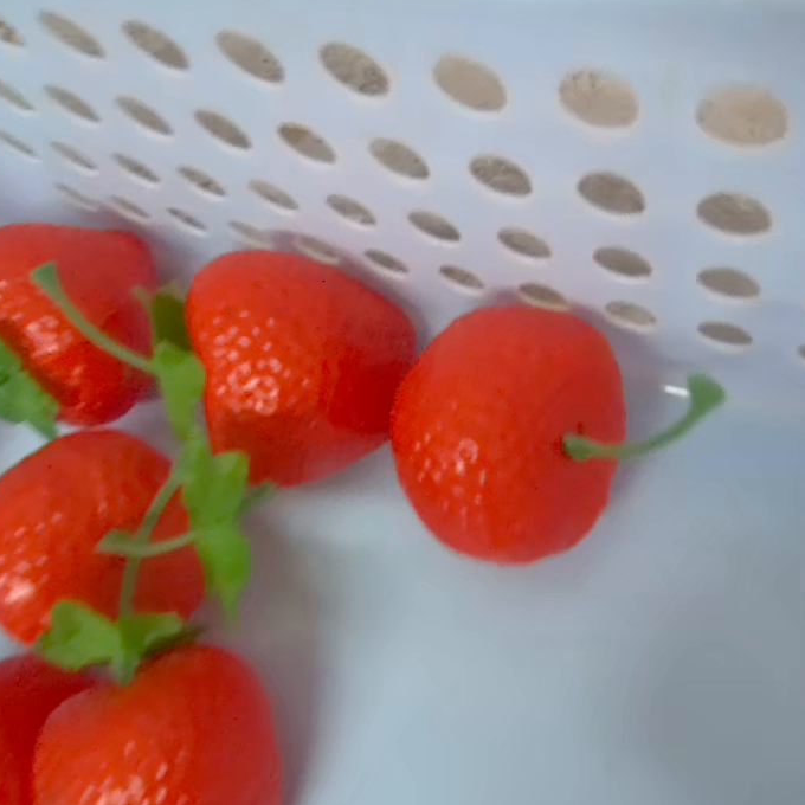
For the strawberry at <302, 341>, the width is 0.04 m.
